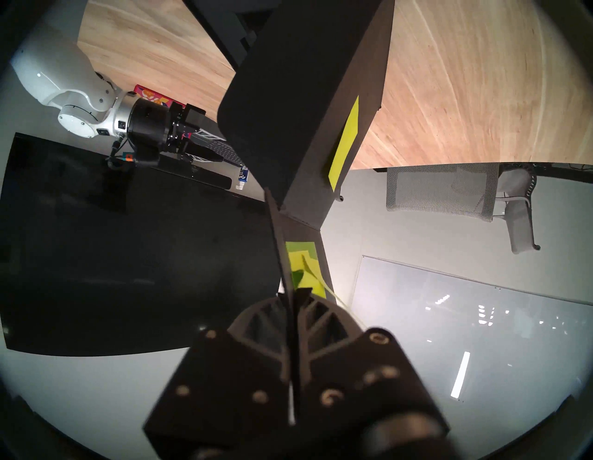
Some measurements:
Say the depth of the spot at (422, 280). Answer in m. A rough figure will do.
It's about 2.30 m away.
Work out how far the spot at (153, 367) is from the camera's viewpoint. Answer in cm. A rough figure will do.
Looks like 120 cm.
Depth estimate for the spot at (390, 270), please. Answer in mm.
2552 mm, roughly.
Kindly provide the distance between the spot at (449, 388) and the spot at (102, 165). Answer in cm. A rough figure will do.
About 323 cm apart.
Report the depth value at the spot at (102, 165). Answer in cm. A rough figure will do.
About 87 cm.
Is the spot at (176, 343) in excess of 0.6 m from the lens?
Yes.
